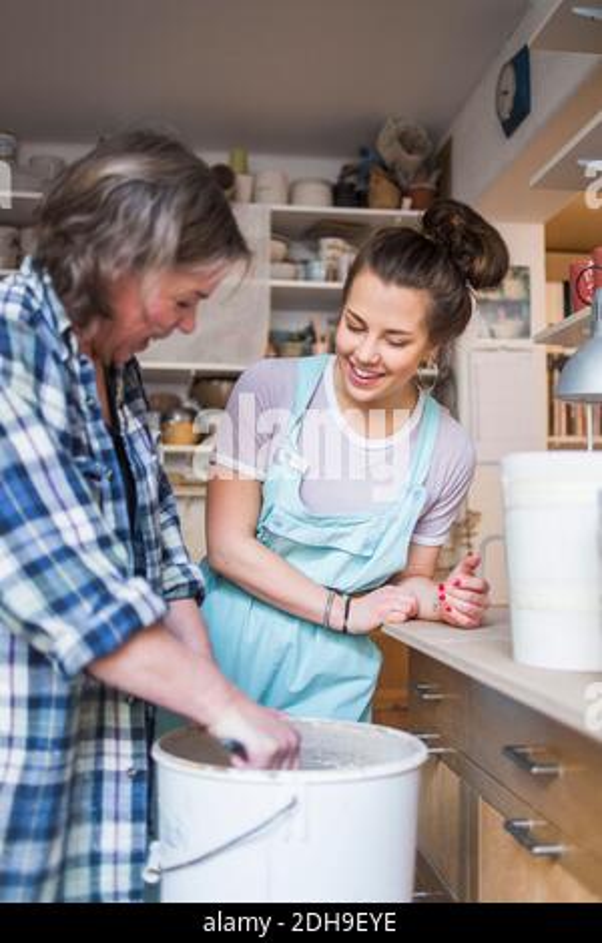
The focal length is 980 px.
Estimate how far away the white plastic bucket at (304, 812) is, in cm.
79.8
